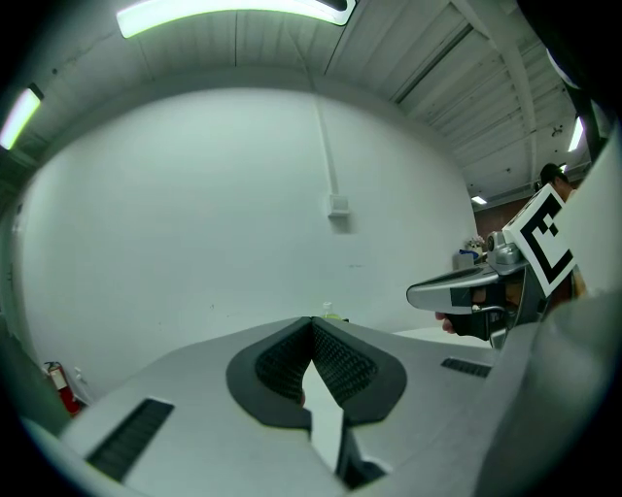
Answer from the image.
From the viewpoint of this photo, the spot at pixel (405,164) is 852 millimeters away.
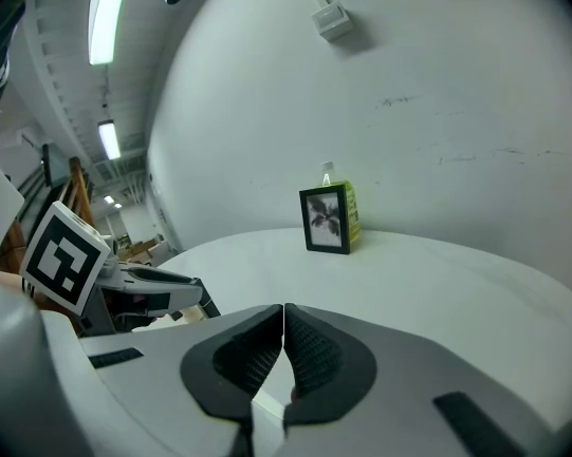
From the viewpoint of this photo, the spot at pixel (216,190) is 948 millimeters away.
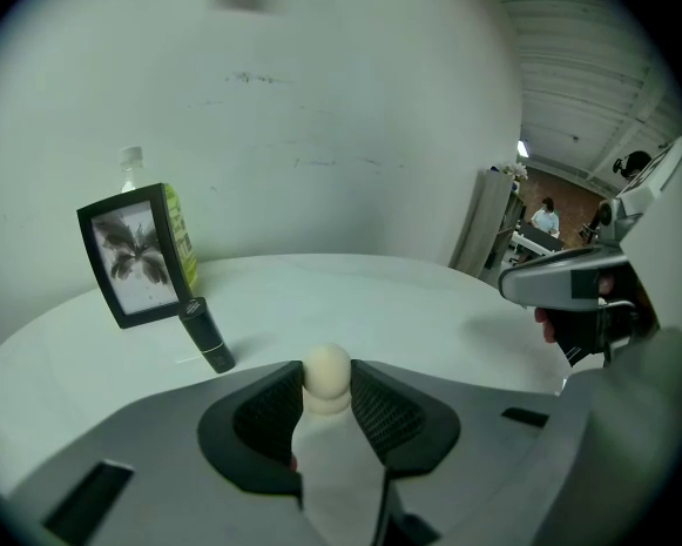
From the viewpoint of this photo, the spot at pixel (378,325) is 204 millimeters away.
